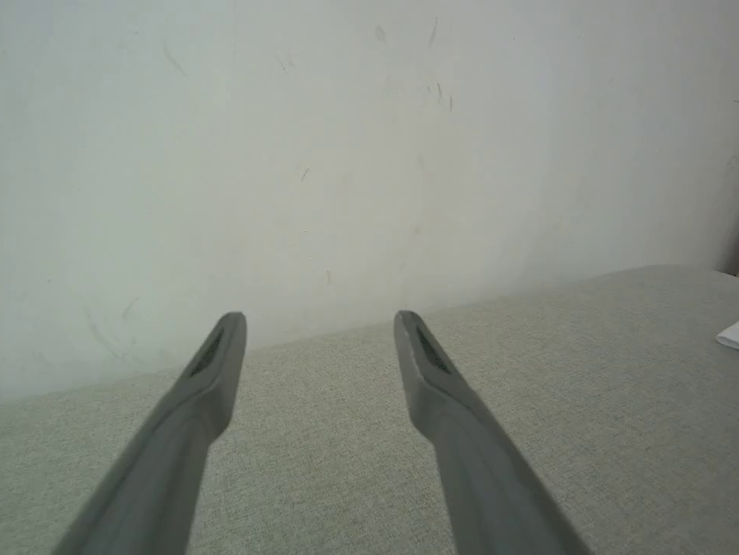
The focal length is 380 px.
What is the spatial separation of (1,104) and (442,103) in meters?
0.417

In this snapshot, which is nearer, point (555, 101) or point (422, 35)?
point (422, 35)

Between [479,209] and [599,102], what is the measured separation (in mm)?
239

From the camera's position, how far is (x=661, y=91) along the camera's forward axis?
614 mm

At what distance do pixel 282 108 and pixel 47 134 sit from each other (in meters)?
0.202

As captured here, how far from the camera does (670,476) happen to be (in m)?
0.203

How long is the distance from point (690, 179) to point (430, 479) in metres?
0.873

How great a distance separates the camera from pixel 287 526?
0.581 ft

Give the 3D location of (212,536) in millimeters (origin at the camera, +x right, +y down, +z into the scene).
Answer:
(-74, 122, 171)

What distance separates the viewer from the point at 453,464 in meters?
0.071

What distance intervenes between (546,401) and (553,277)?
480 mm

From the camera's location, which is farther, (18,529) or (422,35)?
(422,35)

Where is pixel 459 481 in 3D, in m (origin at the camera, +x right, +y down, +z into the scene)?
(0.016, 0.036, 0.068)

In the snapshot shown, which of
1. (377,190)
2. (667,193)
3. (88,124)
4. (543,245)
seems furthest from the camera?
(667,193)

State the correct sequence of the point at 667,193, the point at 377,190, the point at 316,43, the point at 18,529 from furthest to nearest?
the point at 667,193 → the point at 377,190 → the point at 316,43 → the point at 18,529

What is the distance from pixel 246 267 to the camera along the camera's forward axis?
412 mm

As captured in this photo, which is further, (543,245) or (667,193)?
(667,193)

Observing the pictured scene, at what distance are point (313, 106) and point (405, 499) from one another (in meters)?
0.342

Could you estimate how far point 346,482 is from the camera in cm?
19.9

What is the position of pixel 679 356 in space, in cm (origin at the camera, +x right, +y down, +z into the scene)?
(23.1, 5.9, 30.0)

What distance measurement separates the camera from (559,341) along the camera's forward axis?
0.317 m

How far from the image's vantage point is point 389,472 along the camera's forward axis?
0.671ft

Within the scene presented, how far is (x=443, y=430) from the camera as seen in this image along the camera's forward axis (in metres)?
0.076
